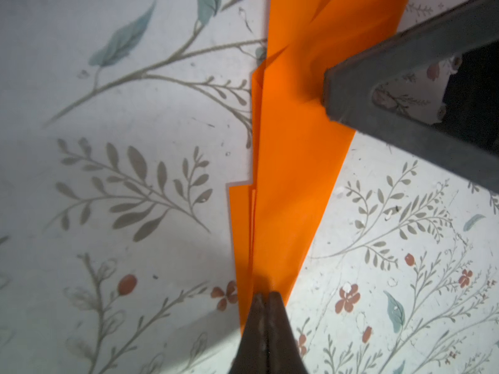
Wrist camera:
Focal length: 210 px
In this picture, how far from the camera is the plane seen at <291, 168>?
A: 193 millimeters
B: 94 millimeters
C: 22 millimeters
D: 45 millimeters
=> B
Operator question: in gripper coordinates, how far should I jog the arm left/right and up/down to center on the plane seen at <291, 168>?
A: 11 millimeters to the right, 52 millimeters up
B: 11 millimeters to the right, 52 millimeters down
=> A
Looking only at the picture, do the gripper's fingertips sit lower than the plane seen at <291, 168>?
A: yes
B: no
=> A
